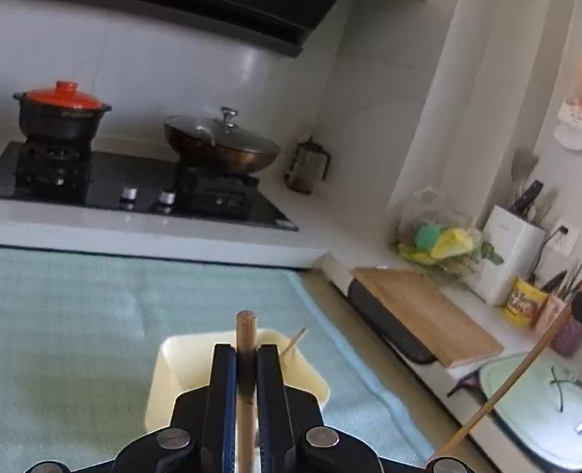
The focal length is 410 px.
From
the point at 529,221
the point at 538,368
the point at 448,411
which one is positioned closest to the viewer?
the point at 448,411

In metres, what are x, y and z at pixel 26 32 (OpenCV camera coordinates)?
(-0.732, -0.600, 0.890)

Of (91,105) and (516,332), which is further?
(516,332)

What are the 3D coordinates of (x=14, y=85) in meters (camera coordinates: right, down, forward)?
(-0.788, -0.455, 0.942)

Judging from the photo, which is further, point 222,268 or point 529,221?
point 529,221

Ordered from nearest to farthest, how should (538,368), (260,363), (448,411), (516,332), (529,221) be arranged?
(260,363), (448,411), (538,368), (516,332), (529,221)

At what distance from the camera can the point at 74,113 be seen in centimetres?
79.4

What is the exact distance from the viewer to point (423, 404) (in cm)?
65.4

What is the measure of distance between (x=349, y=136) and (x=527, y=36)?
665mm

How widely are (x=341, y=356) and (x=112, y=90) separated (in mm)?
992

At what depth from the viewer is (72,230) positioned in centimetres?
67.5

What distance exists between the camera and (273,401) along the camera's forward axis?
0.299ft

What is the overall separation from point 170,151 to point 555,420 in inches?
49.97

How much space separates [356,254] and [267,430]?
3.144 feet

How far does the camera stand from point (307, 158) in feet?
4.554

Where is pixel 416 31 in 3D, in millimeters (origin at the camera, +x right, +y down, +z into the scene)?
(382, -597, 1065)

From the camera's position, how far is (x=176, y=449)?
71mm

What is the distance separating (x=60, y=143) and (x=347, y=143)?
86.5cm

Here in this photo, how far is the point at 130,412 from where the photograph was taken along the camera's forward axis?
1.446 ft

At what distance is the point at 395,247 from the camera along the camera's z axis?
118.1 centimetres

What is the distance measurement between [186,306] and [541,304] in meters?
0.909

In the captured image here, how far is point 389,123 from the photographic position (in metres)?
1.159

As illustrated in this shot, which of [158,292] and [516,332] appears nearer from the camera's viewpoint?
[158,292]
